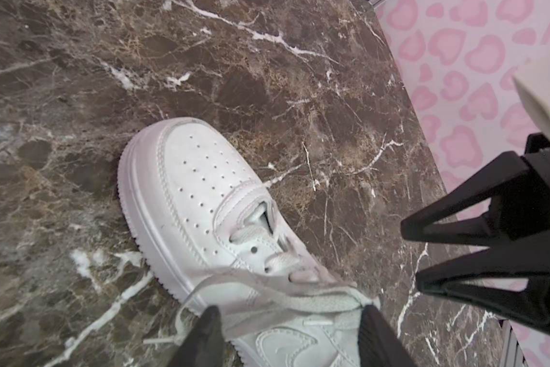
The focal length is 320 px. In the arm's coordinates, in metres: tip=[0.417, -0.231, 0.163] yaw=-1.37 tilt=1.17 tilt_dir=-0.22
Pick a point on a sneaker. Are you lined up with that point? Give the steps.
Sneaker: pixel (222, 250)
Where the gripper would land if lowered straight down: (100, 335)
Gap right in the picture ~ 0.037 m
Gap up in the picture ~ 0.040 m
Picture right, in the arm's axes = (cos(yaw), sin(yaw)) = (cos(-1.37), sin(-1.37)) = (0.199, -0.980)
Picture up, in the arm's axes = (-sin(yaw), cos(yaw)) = (0.980, 0.199)
Move = gap right * picture right + gap up * picture up = 0.037 * (0.199, -0.980) + 0.040 * (0.980, 0.199) = (0.047, -0.028) m
Target = tip + move = (0.417, -0.231) + (0.047, -0.028) = (0.464, -0.259) m
Length of the move = sqrt(0.047**2 + (-0.028)**2) = 0.055 m
Lined up (within 0.02 m)? 0.055 >= 0.02, so no
